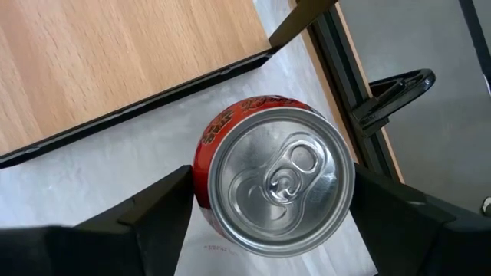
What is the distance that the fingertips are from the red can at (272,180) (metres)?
It's 0.017 metres.
